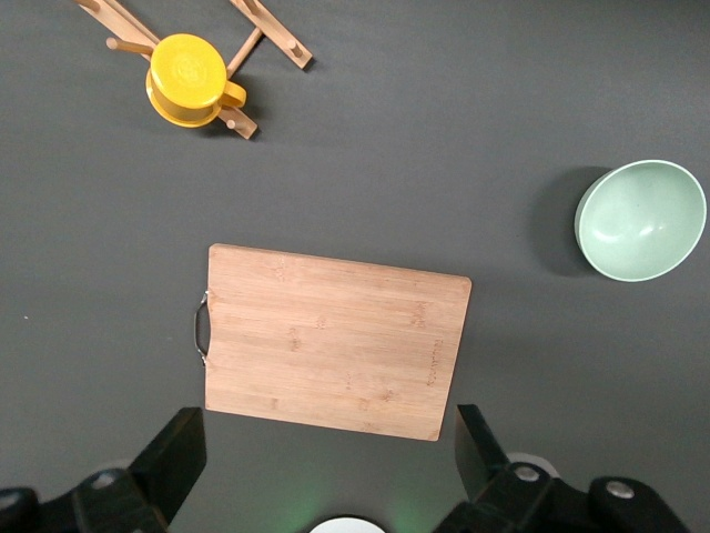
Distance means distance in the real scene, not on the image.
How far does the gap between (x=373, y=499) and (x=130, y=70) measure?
65.8 centimetres

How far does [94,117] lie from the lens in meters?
0.507

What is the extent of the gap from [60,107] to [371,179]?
0.378m

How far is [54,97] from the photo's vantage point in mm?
502

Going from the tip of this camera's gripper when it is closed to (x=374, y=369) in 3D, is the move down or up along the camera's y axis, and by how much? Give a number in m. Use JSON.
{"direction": "down", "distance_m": 0.067}

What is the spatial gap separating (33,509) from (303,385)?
1.616 ft

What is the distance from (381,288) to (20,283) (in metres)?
0.480

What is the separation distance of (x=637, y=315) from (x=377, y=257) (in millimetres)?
344

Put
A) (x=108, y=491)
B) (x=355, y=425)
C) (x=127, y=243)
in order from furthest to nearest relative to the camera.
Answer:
(x=355, y=425)
(x=127, y=243)
(x=108, y=491)

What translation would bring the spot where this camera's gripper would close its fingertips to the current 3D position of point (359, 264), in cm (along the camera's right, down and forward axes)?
(1.2, -7.0, 37.0)

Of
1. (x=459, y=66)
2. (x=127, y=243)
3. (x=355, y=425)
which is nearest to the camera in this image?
(x=459, y=66)

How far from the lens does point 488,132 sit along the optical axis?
0.496 meters

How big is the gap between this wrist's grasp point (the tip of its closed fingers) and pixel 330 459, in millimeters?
508

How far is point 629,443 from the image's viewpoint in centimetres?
60.0

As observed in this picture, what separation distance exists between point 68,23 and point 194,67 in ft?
0.720

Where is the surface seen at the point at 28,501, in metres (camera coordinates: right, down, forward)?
(-0.075, 0.052, 0.097)

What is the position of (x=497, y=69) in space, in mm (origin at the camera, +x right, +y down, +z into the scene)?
(155, -225, 477)

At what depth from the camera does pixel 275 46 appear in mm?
479

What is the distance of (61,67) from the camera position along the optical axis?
49.3cm

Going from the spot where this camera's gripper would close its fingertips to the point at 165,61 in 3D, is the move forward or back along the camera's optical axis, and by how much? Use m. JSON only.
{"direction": "forward", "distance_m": 0.215}

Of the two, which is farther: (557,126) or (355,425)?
(355,425)

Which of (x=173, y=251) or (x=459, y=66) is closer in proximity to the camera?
(x=459, y=66)

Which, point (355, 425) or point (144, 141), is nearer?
point (144, 141)

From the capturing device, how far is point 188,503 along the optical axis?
0.657 m

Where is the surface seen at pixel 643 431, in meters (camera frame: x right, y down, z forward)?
(0.398, 0.224, 0.594)

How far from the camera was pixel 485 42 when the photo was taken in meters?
0.470

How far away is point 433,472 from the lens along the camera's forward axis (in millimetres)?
625
